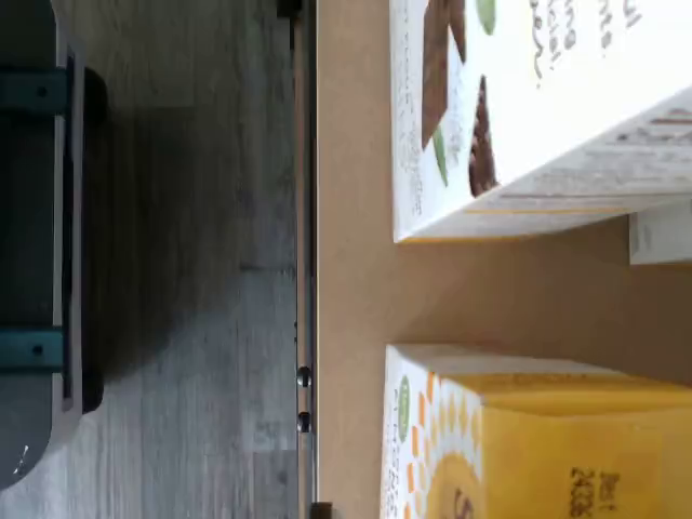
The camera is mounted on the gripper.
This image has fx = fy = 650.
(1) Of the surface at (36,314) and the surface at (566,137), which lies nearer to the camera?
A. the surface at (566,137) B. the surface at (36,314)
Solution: A.
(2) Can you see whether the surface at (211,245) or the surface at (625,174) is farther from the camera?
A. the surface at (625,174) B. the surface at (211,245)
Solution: B.
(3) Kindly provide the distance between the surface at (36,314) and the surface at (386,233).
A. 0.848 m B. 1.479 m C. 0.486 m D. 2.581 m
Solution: C.
